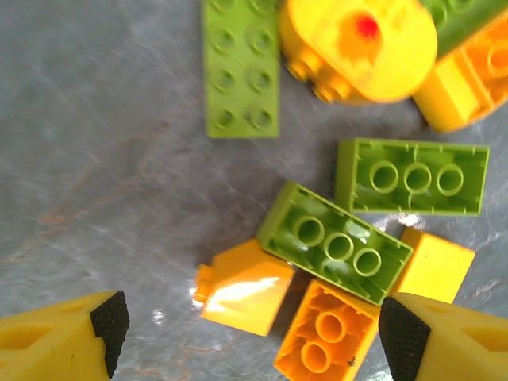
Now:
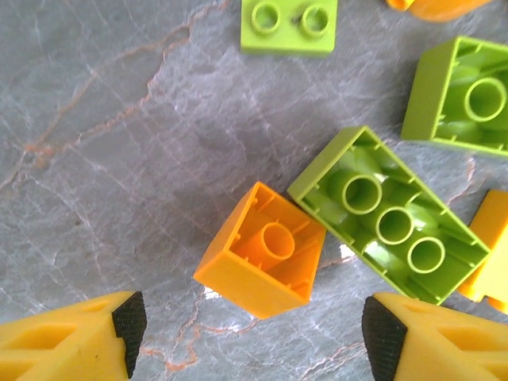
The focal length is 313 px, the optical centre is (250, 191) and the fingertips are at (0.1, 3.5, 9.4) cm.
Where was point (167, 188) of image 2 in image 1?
[157, 243]
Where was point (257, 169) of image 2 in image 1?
[226, 223]
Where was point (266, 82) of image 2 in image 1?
[229, 157]
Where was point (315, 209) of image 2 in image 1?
[276, 249]
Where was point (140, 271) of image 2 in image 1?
[139, 308]
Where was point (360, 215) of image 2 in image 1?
[312, 246]
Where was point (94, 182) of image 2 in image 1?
[98, 242]
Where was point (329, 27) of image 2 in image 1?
[272, 121]
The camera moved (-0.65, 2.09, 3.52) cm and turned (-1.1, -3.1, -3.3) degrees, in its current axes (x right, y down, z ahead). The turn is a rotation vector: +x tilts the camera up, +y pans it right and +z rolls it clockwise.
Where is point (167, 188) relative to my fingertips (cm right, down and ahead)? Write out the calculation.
Same point in image 1: (157, 243)
Lens distortion: small
Without the rotation = (157, 243) rotated by (1.1, 3.1, 3.3) degrees = (173, 231)
Disparity in y = 231 - 188 = 43 px
Pixels from centre = 231 - 191 = 40 px
Depth = (focal length * move down - pixels from centre * move ahead) / disparity = (313 * 2.09 - 40 * 3.52) / 43 = (654.17 - 140.8) / 43 = 513.37 / 43 = 11.9 cm
Right of the camera = (x - centre x) * depth / focal length = (167 - 250) * 11.9 / 313 = -3.2 cm
Down from the camera = (y - centre y) * depth / focal length = (188 - 191) * 11.9 / 313 = -0.1 cm
Offset = (right, down, depth) - fingertips = (-3.2, -0.1, 11.9) - (0.1, 3.5, 9.4) = (-3.3, -3.6, 2.5) cm
Between the fingers? no
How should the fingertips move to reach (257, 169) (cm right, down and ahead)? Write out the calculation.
Same point in image 1: (226, 223)
Lens distortion: small
Without the rotation = (226, 223) rotated by (1.1, 3.1, 3.3) degrees = (241, 216)
Disparity in y = 216 - 169 = 47 px
Pixels from centre = 216 - 191 = 25 px
Depth = (focal length * move down - pixels from centre * move ahead) / disparity = (313 * 2.09 - 25 * 3.52) / 47 = (654.17 - 88) / 47 = 566.17 / 47 = 12.0 cm
Right of the camera = (x - centre x) * depth / focal length = (257 - 250) * 12.0 / 313 = 0.3 cm
Down from the camera = (y - centre y) * depth / focal length = (169 - 191) * 12.0 / 313 = -0.8 cm
Offset = (right, down, depth) - fingertips = (0.3, -0.8, 12.0) - (0.1, 3.5, 9.4) = (0.2, -4.3, 2.6) cm
Between the fingers? no
